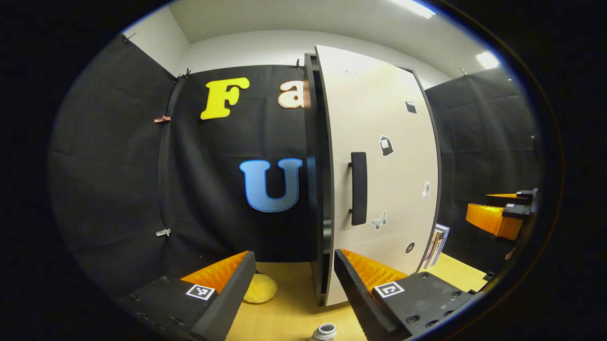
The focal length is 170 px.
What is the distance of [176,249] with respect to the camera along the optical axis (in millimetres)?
650

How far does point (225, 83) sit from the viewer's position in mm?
801

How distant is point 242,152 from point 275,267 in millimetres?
727

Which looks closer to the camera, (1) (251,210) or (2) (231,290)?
(2) (231,290)

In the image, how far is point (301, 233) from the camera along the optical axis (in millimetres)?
839

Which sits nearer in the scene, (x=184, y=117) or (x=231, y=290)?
(x=231, y=290)

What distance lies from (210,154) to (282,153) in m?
0.393

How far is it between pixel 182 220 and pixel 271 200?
1.783 feet

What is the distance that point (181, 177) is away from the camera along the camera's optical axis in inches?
28.79

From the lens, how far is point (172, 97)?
2.339 ft

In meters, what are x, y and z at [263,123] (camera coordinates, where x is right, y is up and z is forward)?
(-0.215, 0.292, 0.843)

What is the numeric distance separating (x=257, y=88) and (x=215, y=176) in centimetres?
63.6

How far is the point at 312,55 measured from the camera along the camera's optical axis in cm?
39.3

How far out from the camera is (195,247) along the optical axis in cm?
72.1

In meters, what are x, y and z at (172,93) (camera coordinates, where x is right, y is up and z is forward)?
(-0.839, 0.587, 0.705)

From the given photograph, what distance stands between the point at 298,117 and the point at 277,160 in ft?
1.005

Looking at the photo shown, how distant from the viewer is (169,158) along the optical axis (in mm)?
703

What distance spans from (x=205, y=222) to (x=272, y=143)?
0.626 meters

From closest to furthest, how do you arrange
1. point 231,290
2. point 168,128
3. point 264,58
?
point 231,290 → point 168,128 → point 264,58

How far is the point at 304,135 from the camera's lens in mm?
876

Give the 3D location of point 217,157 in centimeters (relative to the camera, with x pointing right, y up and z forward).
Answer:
(-45.0, 7.8, 78.5)

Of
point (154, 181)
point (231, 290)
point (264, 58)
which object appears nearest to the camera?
point (231, 290)

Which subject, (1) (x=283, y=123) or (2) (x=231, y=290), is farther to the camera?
(1) (x=283, y=123)
